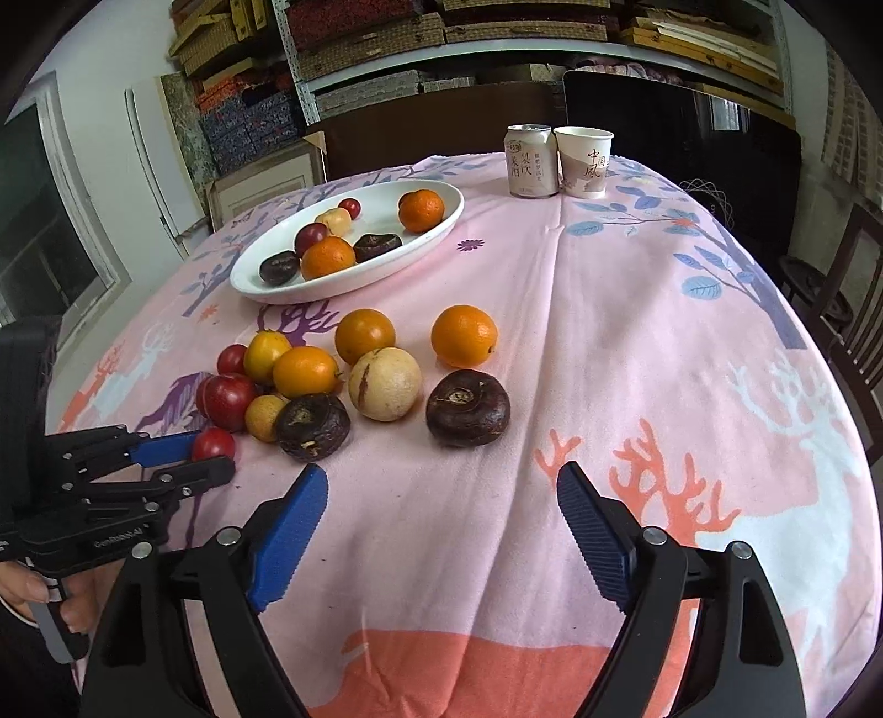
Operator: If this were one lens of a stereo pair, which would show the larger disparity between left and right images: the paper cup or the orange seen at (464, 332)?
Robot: The orange
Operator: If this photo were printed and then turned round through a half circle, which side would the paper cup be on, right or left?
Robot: Left
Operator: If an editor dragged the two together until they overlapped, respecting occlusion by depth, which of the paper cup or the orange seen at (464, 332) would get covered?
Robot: The paper cup
